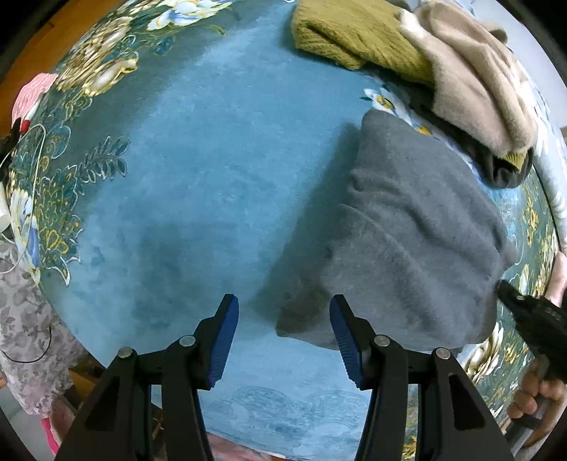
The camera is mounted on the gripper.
Is the camera more than 14 centimetres away from the teal floral blanket at (198, 184)?
yes
The surface at (367, 308) and the teal floral blanket at (198, 184): distance (cm)?
17.9 centimetres
The surface at (263, 342) is how far from the camera (cm)?
19.9 centimetres
Distance of the surface at (453, 137) from the lens (cm)?
20.8 centimetres
How far is the surface at (118, 334) from me, looking through this camera (cm)?
18.8 centimetres
